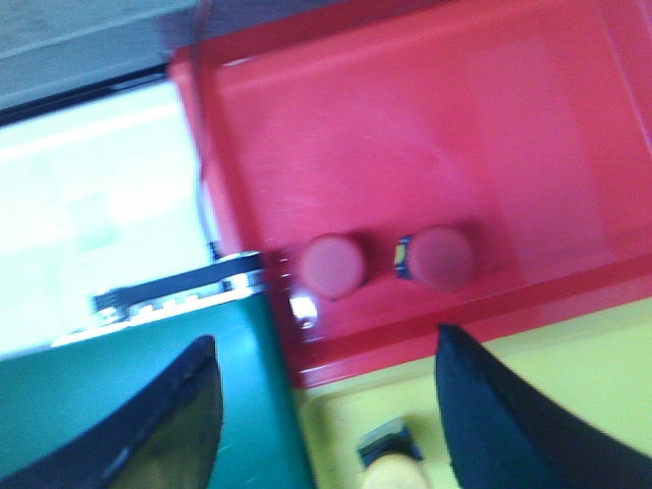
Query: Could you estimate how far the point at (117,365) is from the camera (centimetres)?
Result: I'd say 29.2cm.
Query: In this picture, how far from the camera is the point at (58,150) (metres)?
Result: Somewhere near 0.380m.
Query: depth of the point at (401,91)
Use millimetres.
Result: 369mm from the camera.
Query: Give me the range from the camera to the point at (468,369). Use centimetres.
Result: 9.2cm or so.
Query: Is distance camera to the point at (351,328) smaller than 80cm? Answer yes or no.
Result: yes
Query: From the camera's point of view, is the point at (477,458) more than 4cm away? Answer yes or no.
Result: yes
